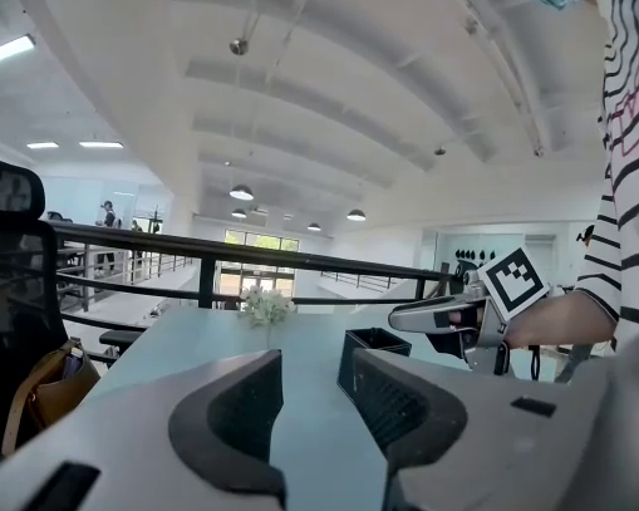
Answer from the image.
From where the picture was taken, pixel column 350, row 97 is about 273 cm away.
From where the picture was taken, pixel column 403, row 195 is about 500 cm away.
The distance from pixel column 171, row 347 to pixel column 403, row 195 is 573 cm.
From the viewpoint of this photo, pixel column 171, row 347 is 35 cm away.
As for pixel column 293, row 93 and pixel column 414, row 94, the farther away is pixel column 293, row 93.
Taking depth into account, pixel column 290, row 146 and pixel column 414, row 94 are 296 cm apart.
